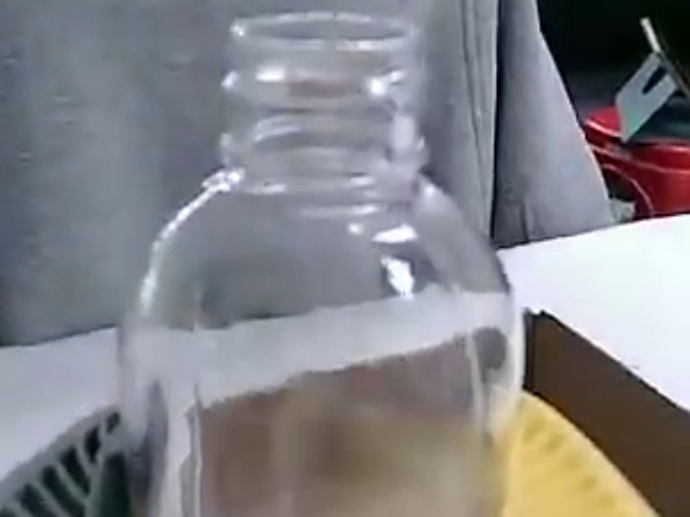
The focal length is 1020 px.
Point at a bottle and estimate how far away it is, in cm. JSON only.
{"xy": [317, 351], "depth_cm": 9.7}
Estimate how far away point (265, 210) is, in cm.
10.0
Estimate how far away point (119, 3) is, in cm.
43.2
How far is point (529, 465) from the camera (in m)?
0.11
